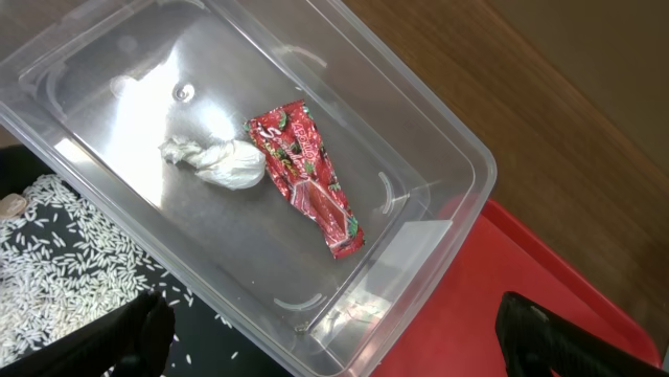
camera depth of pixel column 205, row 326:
25.3 centimeters
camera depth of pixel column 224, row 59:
29.8 centimeters
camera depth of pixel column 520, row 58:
40.5 centimeters
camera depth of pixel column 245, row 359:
25.6 centimeters
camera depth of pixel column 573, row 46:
43.5 centimeters
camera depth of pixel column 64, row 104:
25.8 centimeters
